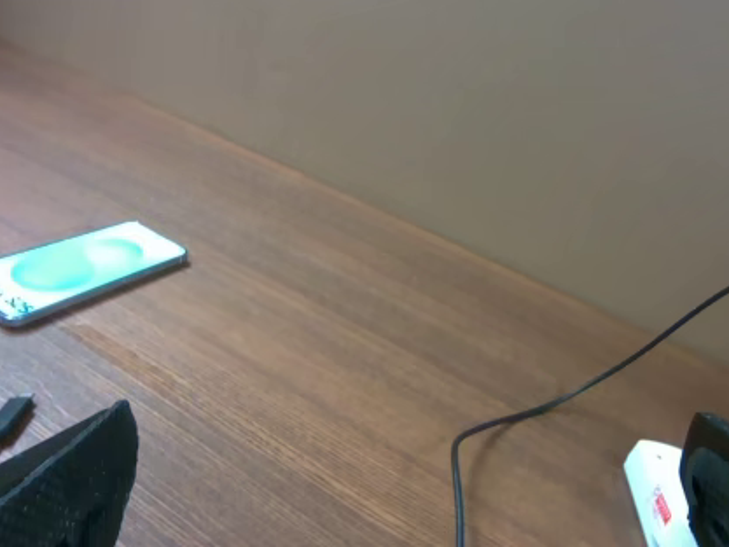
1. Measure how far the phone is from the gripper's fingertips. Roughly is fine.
The phone is 38 centimetres away.
